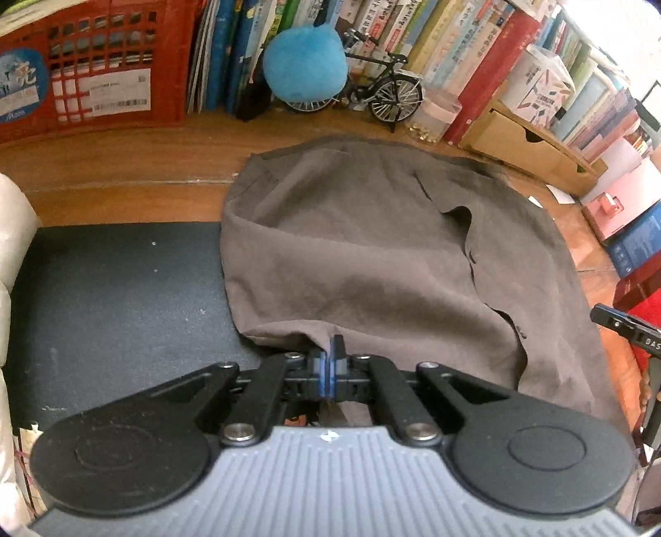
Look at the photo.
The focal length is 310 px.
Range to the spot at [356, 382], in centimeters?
roughly 9.3 centimeters
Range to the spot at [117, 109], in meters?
roughly 0.202 meters
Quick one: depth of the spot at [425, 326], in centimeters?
roughly 18.5 centimeters
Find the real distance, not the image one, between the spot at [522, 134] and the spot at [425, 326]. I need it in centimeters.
roughly 40.4 centimeters
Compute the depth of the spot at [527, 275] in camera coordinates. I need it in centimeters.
roughly 27.1 centimeters
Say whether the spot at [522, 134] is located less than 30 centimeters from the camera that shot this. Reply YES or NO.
NO
